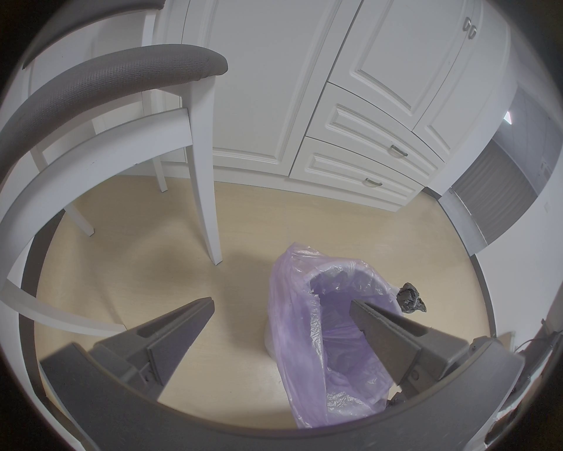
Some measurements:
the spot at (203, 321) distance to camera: 0.077 metres
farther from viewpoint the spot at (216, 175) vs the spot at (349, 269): the spot at (216, 175)
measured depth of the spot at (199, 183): 0.181 metres
